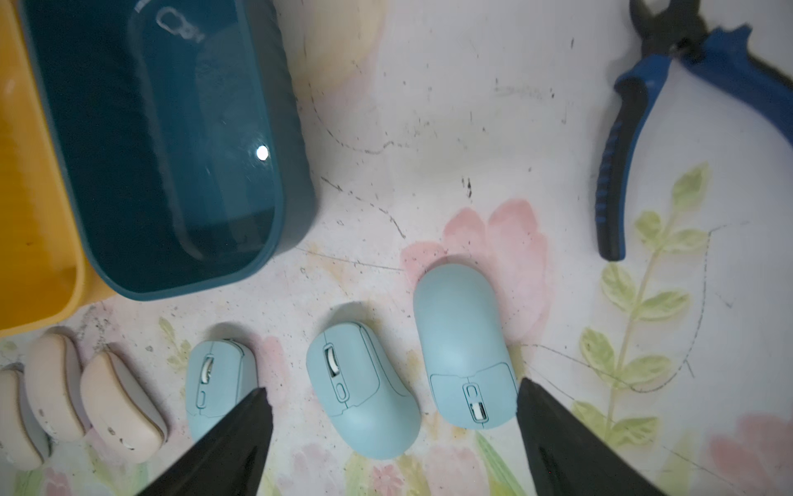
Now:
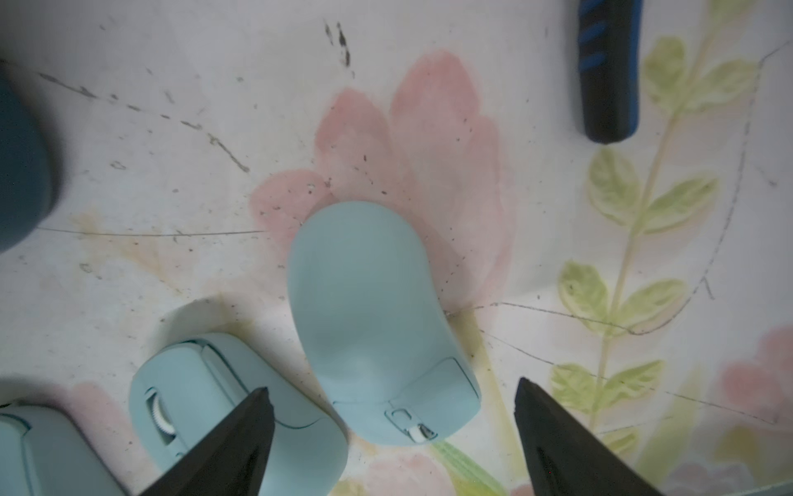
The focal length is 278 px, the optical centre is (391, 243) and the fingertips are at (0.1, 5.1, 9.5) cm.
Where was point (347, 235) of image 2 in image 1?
[454, 282]
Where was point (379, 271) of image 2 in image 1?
[470, 304]
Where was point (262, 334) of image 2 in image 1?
[384, 331]
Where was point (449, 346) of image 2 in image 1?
[505, 357]
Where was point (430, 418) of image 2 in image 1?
[487, 401]
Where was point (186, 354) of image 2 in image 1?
[352, 328]
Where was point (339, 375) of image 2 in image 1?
[440, 356]
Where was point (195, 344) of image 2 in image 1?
[356, 324]
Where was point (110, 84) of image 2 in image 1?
[351, 187]
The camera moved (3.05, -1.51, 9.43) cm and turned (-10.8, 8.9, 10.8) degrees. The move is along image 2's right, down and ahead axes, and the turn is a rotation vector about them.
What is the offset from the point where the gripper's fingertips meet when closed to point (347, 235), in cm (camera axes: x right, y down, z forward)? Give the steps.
In image 1: (454, 282)
Lens distortion: small
Without the rotation = (454, 282) rotated by (10.8, -8.9, -10.8) degrees = (411, 221)
Shift in x = 411 - 347 = 64 px
Pixels from centre = 411 - 391 = 20 px
Depth = (focal length * move right - pixels from centre * move ahead) / shift = (278 * 3.05 - 20 * 9.43) / 64 = (847.9 - 188.6) / 64 = 659.3 / 64 = 10.3 cm
Right of the camera = (x - centre x) * depth / focal length = (347 - 391) * 10.3 / 278 = -1.6 cm
Down from the camera = (y - centre y) * depth / focal length = (235 - 243) * 10.3 / 278 = -0.3 cm
From the fingertips = (right, down, depth) - fingertips = (-1.6, -0.3, 10.3) - (0.1, 5.1, 9.5) = (-1.7, -5.4, 0.8) cm
Between the fingers? no
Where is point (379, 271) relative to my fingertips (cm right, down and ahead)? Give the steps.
In image 1: (470, 304)
Lens distortion: small
Without the rotation = (470, 304) rotated by (10.8, -8.9, -10.8) degrees = (429, 239)
Shift in x = 429 - 379 = 50 px
Pixels from centre = 429 - 391 = 38 px
Depth = (focal length * move right - pixels from centre * move ahead) / shift = (278 * 3.05 - 38 * 9.43) / 50 = (847.9 - 358.34) / 50 = 489.56 / 50 = 9.8 cm
Right of the camera = (x - centre x) * depth / focal length = (379 - 391) * 9.8 / 278 = -0.4 cm
Down from the camera = (y - centre y) * depth / focal length = (271 - 243) * 9.8 / 278 = 1.0 cm
From the fingertips = (right, down, depth) - fingertips = (-0.4, 1.0, 9.8) - (0.1, 5.1, 9.5) = (-0.5, -4.1, 0.3) cm
Between the fingers? no
